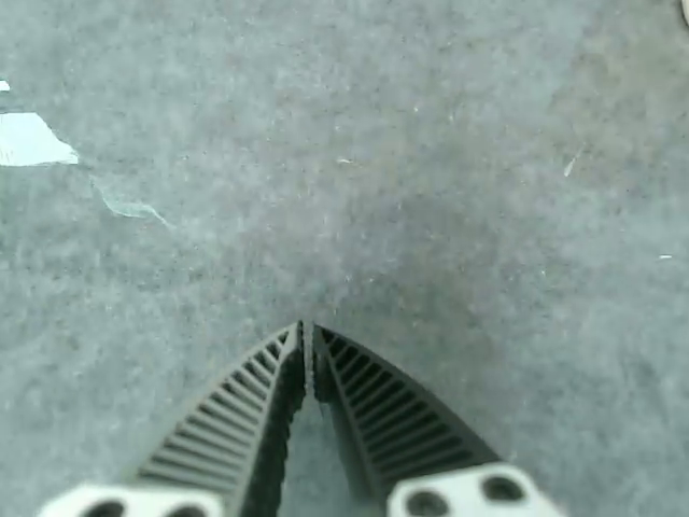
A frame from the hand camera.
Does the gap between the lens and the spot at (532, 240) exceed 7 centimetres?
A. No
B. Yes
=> B
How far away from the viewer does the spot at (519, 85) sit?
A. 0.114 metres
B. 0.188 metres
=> B
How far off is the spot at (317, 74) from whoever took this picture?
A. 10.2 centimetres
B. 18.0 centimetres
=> B
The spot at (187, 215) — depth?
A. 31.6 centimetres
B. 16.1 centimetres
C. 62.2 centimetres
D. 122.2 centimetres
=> B
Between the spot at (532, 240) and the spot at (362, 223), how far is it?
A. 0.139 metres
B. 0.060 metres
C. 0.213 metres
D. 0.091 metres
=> B
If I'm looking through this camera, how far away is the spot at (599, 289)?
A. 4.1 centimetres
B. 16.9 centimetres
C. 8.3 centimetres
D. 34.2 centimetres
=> B
